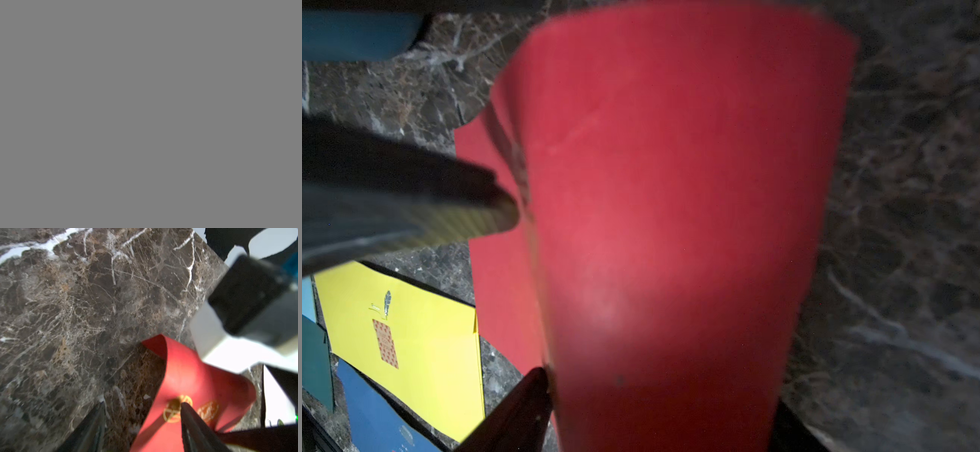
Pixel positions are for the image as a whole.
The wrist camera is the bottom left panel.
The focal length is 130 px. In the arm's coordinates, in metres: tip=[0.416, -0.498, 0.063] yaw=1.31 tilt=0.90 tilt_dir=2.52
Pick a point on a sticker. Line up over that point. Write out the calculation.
Sticker: at (173, 408)
Spot straight below the gripper: (124, 402)
Offset right in the image ≈ 0.024 m
Offset up in the image ≈ -0.001 m
Image right, in the arm's axes = (cos(yaw), sin(yaw)) = (cos(1.31), sin(1.31)) = (0.258, 0.966)
Image up, in the arm's axes = (-sin(yaw), cos(yaw)) = (-0.966, 0.258)
Move = offset right × image right + offset up × image up = 0.024 × (0.258, 0.966) + (-0.001) × (-0.966, 0.258) = (0.007, 0.023) m
Goal = tip + move = (0.416, -0.498) + (0.007, 0.023) = (0.423, -0.475) m
Length of the move = √(0.007² + 0.023²) = 0.024 m
Lined up already (within 0.02 m)? 0.024 ≥ 0.02, so no
